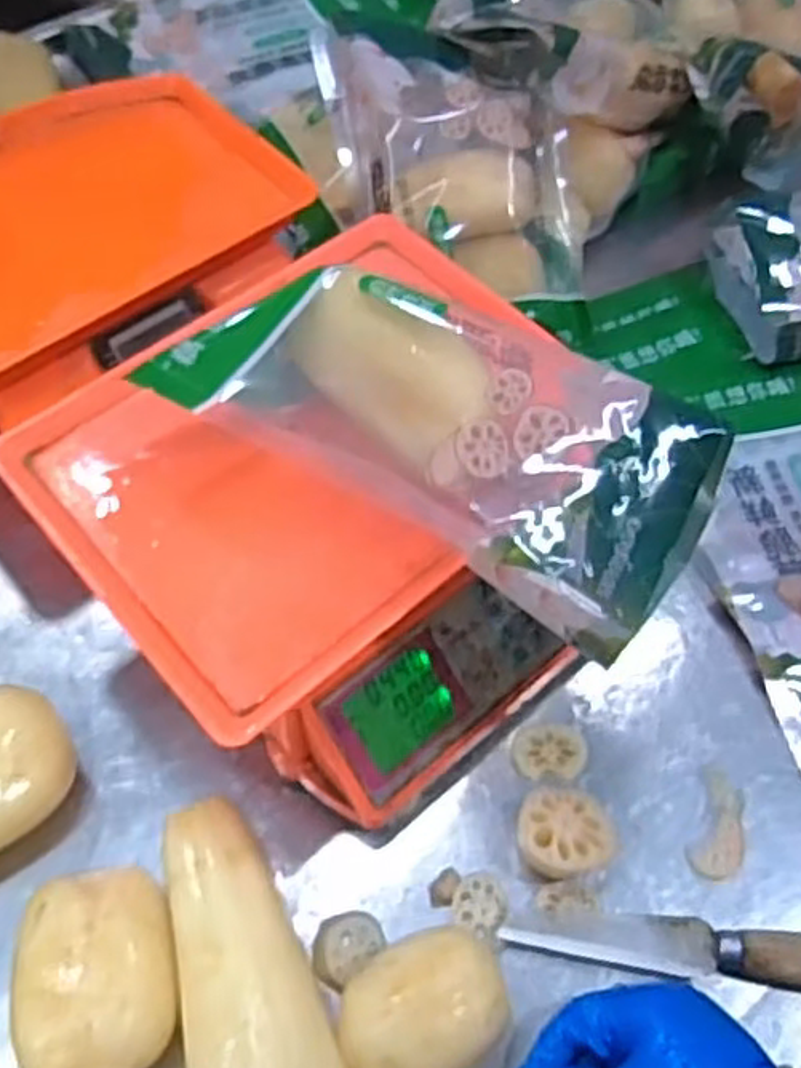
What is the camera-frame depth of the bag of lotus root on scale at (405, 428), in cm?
52.0
